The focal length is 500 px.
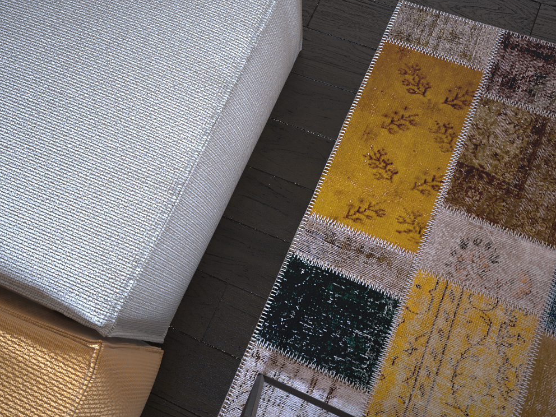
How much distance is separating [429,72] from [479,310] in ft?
2.08

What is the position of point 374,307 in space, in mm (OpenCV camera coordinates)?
(225, 233, 1163)

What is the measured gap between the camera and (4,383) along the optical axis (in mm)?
811

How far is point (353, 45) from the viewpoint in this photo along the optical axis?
1.39 m

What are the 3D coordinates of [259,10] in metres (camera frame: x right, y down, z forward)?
(-0.04, -0.41, 1.03)

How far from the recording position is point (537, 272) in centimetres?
116

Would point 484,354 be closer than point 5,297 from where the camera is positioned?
No

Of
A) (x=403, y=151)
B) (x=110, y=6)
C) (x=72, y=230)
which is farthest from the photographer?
(x=403, y=151)

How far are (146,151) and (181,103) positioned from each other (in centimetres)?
12

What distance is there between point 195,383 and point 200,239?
35 centimetres

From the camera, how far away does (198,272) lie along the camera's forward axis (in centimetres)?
123

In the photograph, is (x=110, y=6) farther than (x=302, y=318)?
No

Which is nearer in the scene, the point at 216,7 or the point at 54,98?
the point at 54,98

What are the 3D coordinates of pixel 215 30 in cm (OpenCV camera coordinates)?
(-13, -36, 101)

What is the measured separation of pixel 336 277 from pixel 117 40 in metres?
0.71

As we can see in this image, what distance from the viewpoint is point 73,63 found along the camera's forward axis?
38.2 inches

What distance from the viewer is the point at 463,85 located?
1.32 m

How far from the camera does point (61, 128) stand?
3.07 ft

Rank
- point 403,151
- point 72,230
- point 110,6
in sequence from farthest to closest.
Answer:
1. point 403,151
2. point 110,6
3. point 72,230

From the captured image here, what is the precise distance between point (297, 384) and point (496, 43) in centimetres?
103

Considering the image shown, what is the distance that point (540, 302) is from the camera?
1.14 m

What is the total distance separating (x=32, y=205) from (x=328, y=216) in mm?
663

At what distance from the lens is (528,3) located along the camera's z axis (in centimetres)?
139
